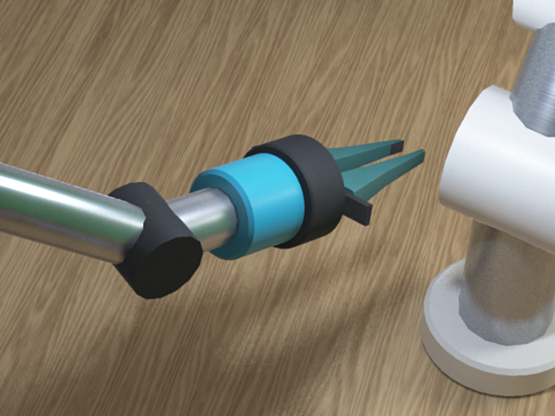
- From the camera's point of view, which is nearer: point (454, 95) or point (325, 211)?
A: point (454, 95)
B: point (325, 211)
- B
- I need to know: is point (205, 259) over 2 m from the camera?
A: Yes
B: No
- B
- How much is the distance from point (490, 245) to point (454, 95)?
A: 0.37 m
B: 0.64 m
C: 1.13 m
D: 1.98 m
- A
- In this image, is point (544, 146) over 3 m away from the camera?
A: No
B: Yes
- A
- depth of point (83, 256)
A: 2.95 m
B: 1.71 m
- B
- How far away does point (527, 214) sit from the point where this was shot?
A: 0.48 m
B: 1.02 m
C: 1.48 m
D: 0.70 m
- C
